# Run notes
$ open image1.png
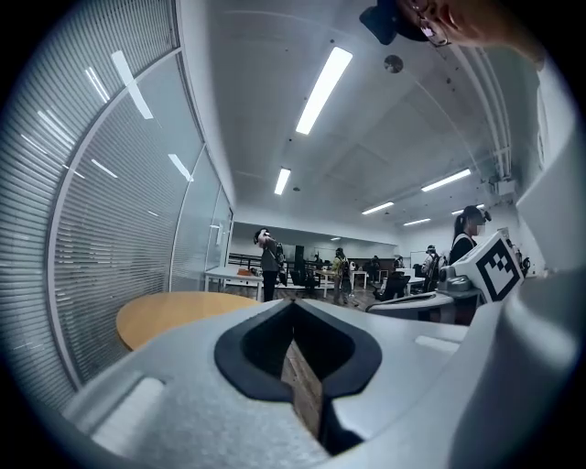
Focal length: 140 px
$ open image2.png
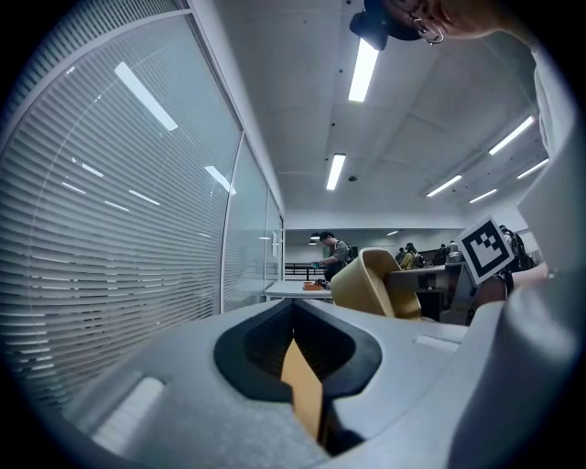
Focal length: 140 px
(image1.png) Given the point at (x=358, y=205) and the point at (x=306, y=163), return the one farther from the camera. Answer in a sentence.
The point at (x=358, y=205) is more distant.
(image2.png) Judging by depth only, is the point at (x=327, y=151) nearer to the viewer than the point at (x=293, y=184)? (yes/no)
yes
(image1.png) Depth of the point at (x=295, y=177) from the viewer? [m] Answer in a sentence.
The camera is 4.30 metres from the point at (x=295, y=177).
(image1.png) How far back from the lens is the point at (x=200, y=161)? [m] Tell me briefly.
Looks like 1.39 metres.
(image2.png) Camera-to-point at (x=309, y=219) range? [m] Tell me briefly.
Estimated at 4.33 metres.
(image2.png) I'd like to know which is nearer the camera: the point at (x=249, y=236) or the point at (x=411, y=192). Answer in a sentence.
The point at (x=249, y=236) sits closer.
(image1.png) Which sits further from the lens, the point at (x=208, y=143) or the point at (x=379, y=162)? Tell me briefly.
Looks like the point at (x=379, y=162).
